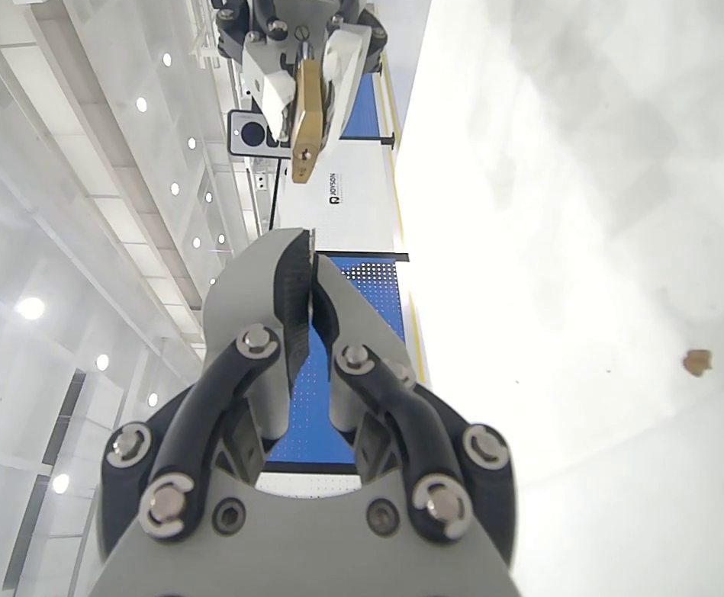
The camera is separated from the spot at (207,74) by 480 cm.
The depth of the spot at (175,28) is 407 cm.
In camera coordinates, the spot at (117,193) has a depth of 363 cm.
